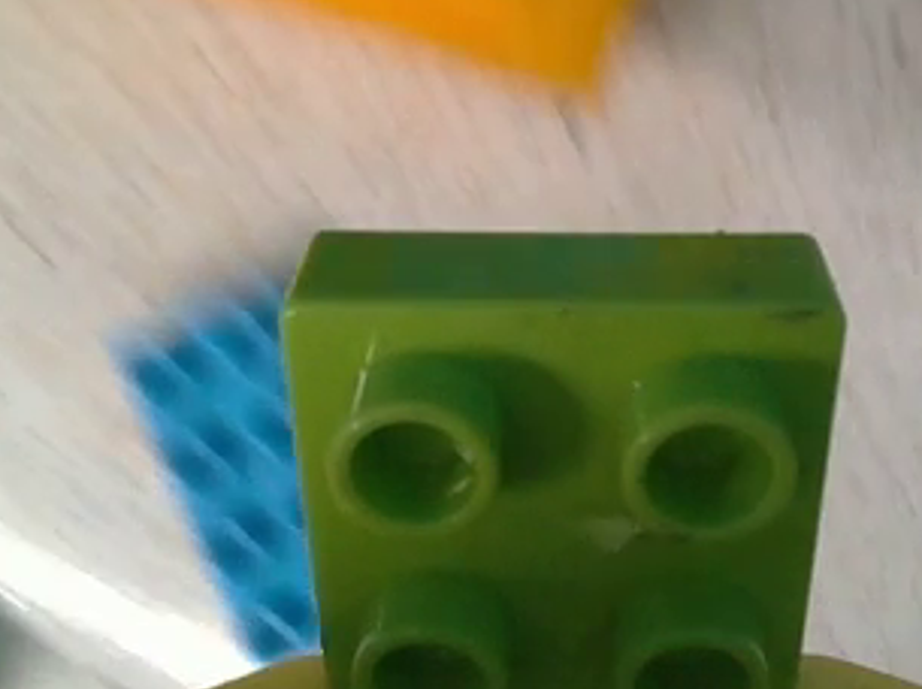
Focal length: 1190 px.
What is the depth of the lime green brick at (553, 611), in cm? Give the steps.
True size ≈ 3.1 cm
Edges: (322, 610), (803, 613)
Size in pixels = √((803 - 322)² + (613 - 610)²) = 481 px
Distance from the camera = focal length · true size / size in pixels = 1190 · 3.1 / 481 = 7.7 cm
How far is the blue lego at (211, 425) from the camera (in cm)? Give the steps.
True size ≈ 5.4 cm
Edges: (198, 307), (233, 617)
Size in pixels = √((233 - 198)² + (617 - 307)²) = 312 px
Distance from the camera = focal length · true size / size in pixels = 1190 · 5.4 / 312 = 20.6 cm
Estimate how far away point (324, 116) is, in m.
0.22
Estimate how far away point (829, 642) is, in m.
0.22
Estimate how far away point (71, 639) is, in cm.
22.8
